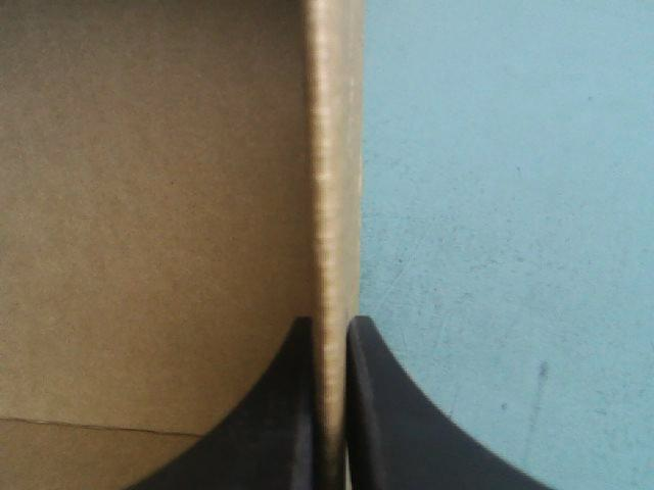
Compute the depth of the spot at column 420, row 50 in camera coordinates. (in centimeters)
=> 41
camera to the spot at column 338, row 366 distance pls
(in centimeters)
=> 9
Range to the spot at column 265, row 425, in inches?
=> 3
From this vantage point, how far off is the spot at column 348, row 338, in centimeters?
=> 10
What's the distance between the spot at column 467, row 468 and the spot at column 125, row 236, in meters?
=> 0.14
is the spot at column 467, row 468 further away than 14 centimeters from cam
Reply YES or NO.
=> NO
